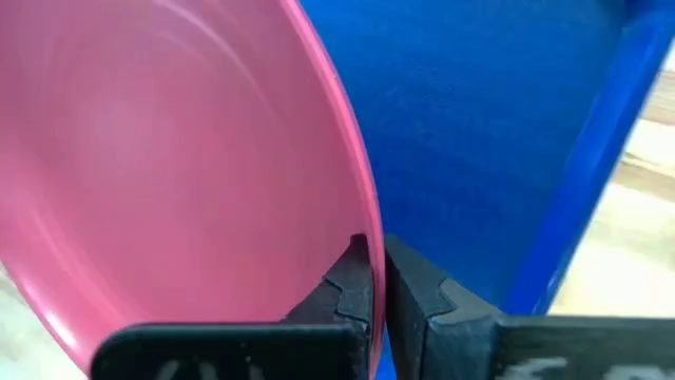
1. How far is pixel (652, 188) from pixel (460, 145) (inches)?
4.8 in or so.
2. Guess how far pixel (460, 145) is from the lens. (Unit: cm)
Its depth is about 25.3 cm.
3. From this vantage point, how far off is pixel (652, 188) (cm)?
Its depth is about 21.5 cm.
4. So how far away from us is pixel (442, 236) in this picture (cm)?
That's 25.7 cm.
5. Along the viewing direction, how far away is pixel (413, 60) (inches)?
Its depth is about 10.4 in.
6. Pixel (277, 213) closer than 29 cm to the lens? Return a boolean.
true
